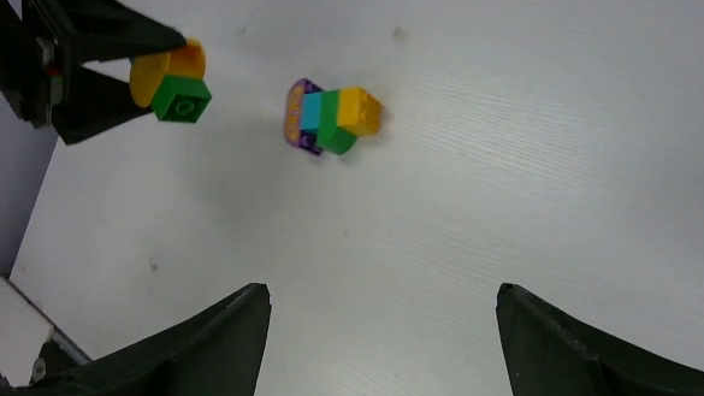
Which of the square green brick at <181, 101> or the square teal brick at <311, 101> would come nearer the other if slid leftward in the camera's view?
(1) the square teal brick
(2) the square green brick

(1)

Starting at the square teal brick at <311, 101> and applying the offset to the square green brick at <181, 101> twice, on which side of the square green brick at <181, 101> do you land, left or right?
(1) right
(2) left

(2)

